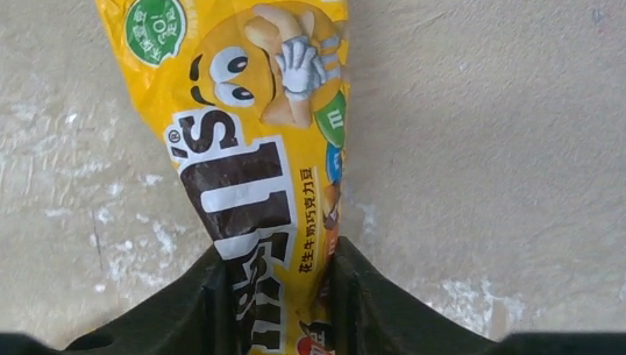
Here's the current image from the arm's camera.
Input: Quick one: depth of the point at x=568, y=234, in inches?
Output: 6.3
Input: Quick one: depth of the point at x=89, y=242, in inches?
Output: 6.1
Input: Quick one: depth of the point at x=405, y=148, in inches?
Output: 6.1
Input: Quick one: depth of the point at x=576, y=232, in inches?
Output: 6.3
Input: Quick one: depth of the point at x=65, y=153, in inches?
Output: 5.9
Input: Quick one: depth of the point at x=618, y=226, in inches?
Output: 6.3
